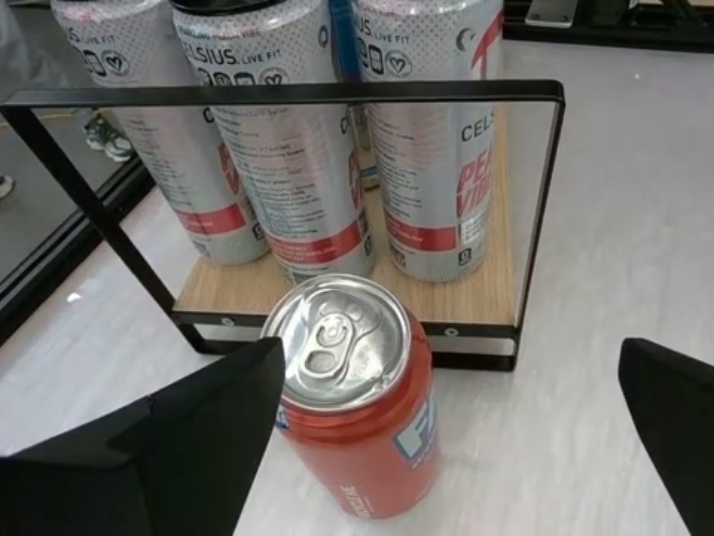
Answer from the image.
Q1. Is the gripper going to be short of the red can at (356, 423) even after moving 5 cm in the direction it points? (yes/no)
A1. No.

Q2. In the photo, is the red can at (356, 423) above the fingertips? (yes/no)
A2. No.

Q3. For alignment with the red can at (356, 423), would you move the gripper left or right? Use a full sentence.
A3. Measured against the claw, the red can at (356, 423) lies left.

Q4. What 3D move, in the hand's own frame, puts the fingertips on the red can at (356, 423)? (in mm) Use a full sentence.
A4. Move the gripper 25 mm to the left, 42 mm down and 31 mm forward.

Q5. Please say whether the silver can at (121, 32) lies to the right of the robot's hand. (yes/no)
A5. No.

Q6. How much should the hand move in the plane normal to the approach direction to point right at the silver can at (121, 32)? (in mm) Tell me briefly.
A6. It's 120 mm to the left and 80 mm up.

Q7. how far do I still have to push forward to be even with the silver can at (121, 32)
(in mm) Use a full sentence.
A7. Only counting the approach direction, the silver can at (121, 32) is forward of the fingertip plane by 109 mm.

